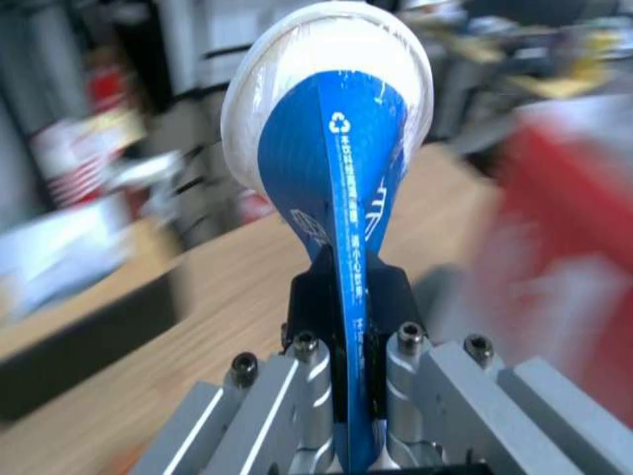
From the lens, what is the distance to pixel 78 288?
391mm

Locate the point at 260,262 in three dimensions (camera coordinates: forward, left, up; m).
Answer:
(0.560, 0.096, -0.027)

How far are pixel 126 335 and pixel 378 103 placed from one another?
1.348 feet

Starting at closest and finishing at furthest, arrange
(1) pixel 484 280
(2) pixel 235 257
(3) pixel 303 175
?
(3) pixel 303 175 → (1) pixel 484 280 → (2) pixel 235 257

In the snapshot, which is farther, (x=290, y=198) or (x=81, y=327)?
(x=81, y=327)

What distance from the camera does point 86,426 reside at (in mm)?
384

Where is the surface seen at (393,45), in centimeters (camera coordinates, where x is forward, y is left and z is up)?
(15.9, -3.9, 7.4)

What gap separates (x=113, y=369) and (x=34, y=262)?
138 mm

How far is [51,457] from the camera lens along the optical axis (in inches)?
14.19

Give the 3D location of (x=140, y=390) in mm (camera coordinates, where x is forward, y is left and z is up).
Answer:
(418, 230, -147)

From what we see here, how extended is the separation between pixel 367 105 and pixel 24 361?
0.425m

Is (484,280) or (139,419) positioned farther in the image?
(139,419)

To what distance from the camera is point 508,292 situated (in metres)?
0.241

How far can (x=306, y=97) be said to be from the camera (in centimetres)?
14.4

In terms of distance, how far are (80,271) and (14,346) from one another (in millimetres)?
83

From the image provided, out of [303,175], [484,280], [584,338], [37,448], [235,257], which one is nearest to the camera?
[303,175]

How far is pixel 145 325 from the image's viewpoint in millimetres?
434

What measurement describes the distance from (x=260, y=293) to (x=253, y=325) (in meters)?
0.048

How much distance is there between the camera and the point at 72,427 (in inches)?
15.00

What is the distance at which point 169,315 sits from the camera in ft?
1.527

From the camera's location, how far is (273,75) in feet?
0.502

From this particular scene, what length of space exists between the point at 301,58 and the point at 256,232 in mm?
466

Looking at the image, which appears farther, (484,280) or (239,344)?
(239,344)
